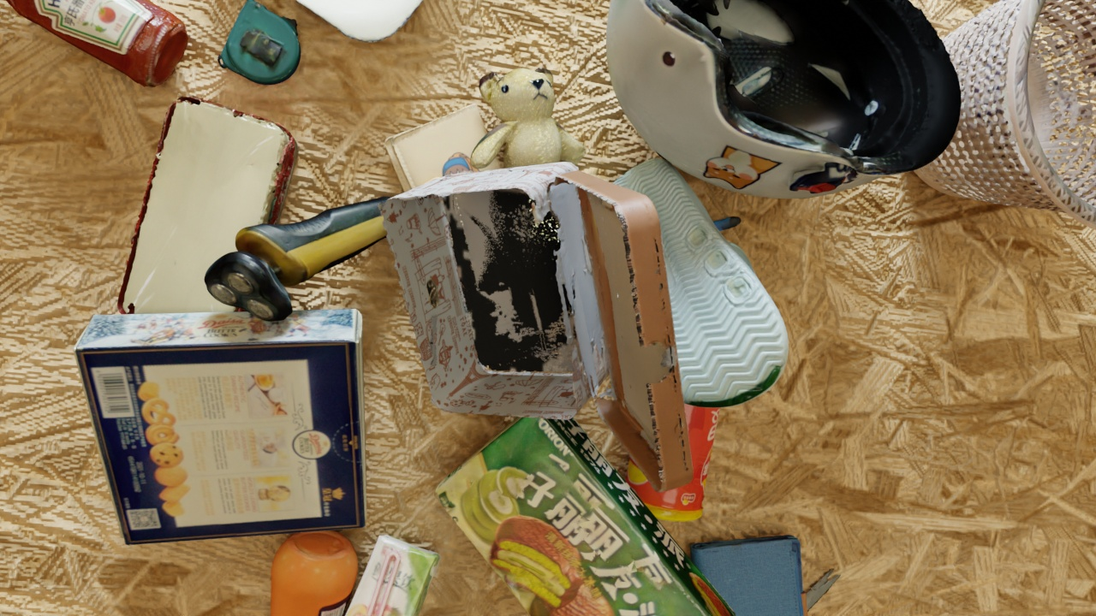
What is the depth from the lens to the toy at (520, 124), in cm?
62.3
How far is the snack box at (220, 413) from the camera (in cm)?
58.2
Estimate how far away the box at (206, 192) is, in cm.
58.0
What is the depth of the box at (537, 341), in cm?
53.7
